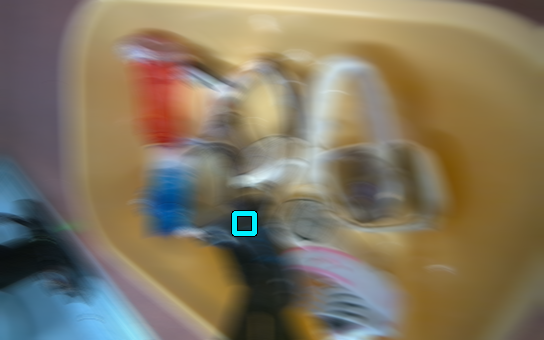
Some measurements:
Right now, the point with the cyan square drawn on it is 3 cm from the gripper tips.
